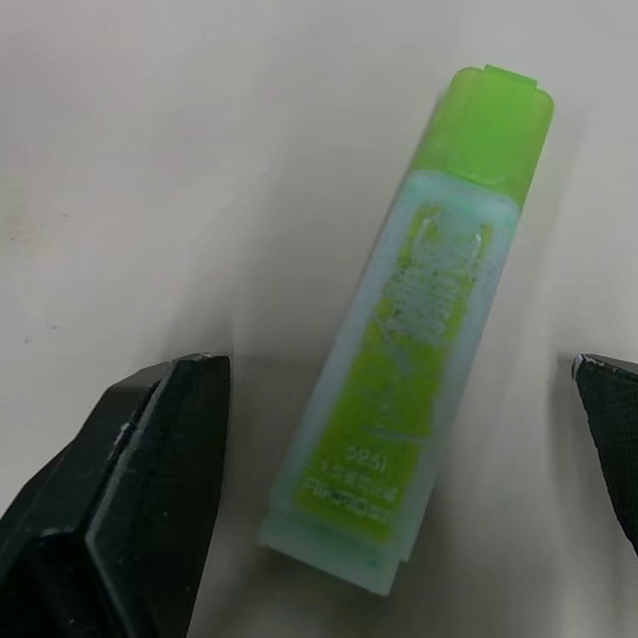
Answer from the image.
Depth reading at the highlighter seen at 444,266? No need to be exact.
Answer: 94 mm.
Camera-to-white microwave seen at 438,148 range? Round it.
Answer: Not in frame.
